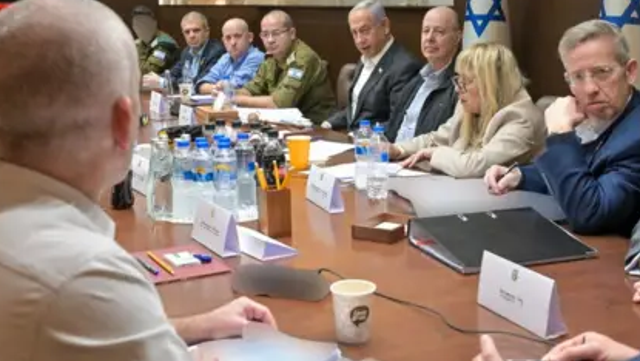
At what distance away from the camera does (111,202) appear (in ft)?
8.18

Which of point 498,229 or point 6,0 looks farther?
point 6,0

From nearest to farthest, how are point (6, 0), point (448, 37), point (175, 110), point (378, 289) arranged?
point (378, 289)
point (448, 37)
point (175, 110)
point (6, 0)

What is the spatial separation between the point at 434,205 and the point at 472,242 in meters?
0.36

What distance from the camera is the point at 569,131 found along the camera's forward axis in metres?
2.39

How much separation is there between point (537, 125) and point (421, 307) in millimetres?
1419

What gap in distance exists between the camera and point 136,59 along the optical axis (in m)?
1.04

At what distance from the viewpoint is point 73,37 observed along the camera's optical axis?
0.95 m

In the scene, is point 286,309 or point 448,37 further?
point 448,37

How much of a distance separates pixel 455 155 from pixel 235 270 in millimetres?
1174

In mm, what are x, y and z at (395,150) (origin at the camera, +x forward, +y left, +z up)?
(3265, -284, 113)

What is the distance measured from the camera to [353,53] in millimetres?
6165

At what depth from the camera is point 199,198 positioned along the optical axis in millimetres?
2336

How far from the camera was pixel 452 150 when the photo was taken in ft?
9.43

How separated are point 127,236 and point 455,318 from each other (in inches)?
37.4

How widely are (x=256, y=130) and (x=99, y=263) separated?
184 centimetres

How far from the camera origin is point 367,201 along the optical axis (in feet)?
8.21

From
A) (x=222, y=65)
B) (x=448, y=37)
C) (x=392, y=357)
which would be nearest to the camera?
(x=392, y=357)

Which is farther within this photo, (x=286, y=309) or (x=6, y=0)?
(x=6, y=0)

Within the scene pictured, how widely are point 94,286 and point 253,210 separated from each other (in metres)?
1.45

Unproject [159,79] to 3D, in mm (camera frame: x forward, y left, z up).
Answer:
(5788, 1049, 662)

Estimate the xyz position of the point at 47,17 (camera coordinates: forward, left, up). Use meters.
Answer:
(0.95, 0.29, 0.17)

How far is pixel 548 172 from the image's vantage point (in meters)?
2.23
